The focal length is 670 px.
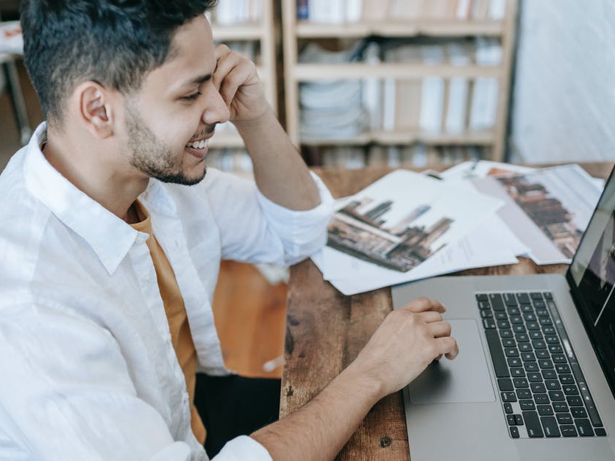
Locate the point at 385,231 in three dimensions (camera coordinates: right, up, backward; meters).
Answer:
(0.14, 0.00, -1.24)

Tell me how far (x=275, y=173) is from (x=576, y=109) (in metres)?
1.02

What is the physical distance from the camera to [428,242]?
1198 millimetres

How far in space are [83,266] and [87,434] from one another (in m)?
0.23

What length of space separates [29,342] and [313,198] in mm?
615

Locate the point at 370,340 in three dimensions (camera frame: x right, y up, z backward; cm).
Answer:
(9, -16, -95)

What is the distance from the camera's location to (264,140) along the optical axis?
122 centimetres

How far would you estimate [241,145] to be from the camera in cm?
270

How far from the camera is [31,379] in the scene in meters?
0.72

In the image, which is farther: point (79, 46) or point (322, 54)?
point (322, 54)

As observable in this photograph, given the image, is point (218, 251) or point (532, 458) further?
point (218, 251)

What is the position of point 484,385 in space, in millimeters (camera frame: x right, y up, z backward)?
(237, -208, -894)

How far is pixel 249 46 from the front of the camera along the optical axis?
2545mm

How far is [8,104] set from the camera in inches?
157

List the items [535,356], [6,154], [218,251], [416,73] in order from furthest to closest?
[6,154]
[416,73]
[218,251]
[535,356]

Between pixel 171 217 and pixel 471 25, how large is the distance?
1.60 m

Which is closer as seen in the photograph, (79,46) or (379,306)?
(79,46)

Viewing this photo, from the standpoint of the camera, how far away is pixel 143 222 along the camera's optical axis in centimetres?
105

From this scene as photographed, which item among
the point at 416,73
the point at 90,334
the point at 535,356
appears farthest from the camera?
the point at 416,73

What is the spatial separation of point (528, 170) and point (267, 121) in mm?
609

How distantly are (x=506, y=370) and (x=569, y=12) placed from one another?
1332 millimetres

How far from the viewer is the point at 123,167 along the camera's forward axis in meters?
0.94

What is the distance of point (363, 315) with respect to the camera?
1051 millimetres
